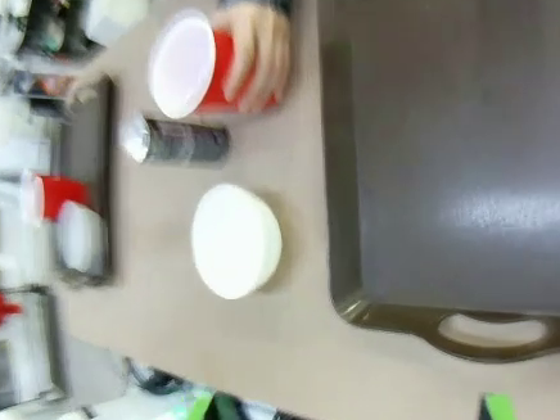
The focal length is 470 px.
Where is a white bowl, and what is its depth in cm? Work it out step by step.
Location: (236, 230)
Edge pixels: (236, 186), (236, 298)
Size in pixels = 298 - 186 = 112 px
True size: about 11.2 cm
Depth = focal length * true size / size in pixels = 470 * 11.2 / 112 = 47.0 cm
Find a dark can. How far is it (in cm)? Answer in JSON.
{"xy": [148, 139], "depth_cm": 43.5}
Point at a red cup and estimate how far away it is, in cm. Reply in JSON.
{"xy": [45, 194], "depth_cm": 69.6}
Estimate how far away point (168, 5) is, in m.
0.59
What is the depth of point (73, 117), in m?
0.82
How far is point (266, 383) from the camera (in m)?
0.52
